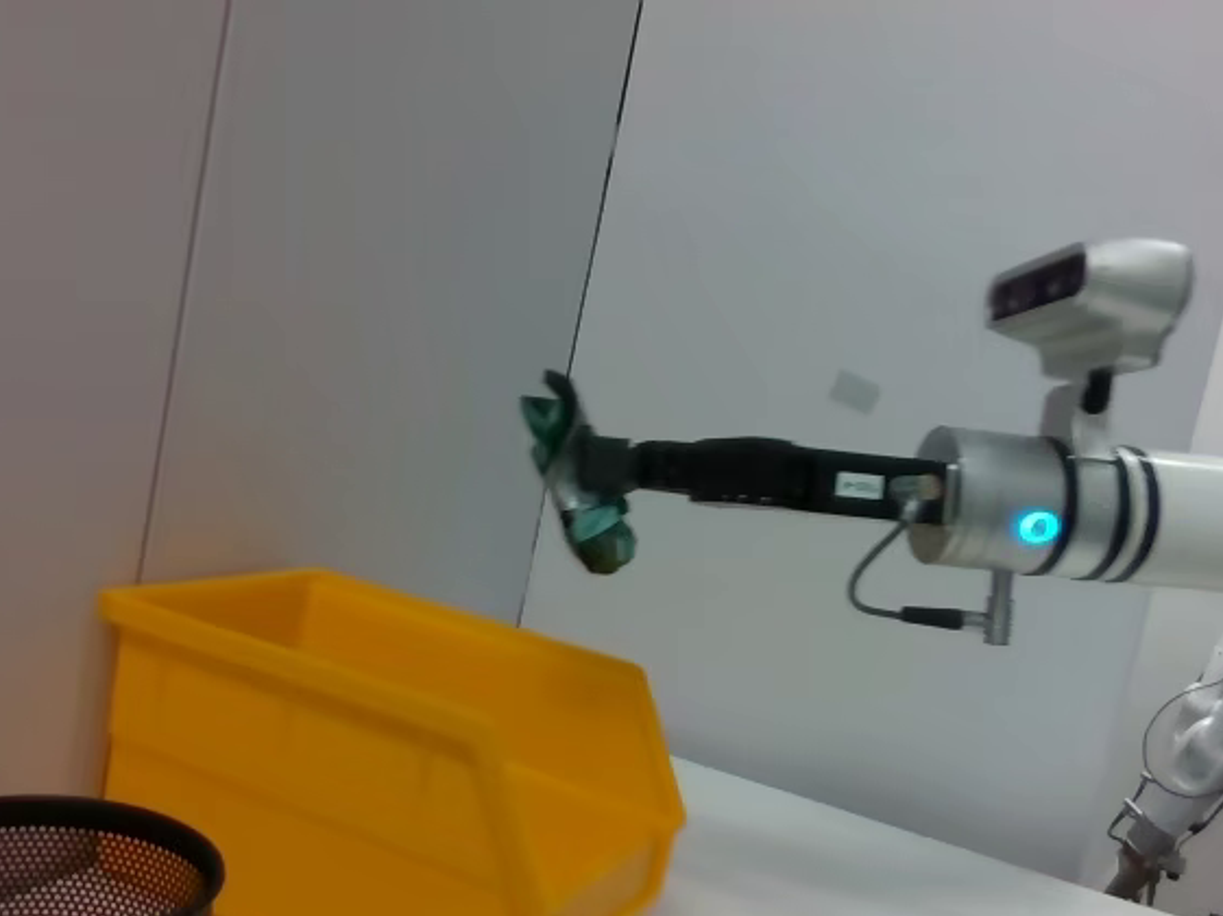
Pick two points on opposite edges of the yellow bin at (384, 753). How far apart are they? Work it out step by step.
Physical span ≈ 23.8 cm
Edges: (108, 712), (664, 876)
Apparent span = √((664 − 108)² + (876 − 712)²) = 580 px
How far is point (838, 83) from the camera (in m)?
0.836
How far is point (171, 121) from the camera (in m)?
0.510
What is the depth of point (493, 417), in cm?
82.2
